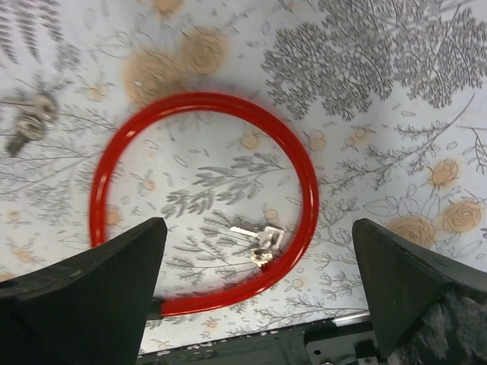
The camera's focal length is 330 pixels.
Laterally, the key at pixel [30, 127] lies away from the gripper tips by 175 mm to the left.
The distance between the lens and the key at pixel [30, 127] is 248 mm.
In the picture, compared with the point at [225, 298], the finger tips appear higher.
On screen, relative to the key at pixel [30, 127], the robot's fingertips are lower.
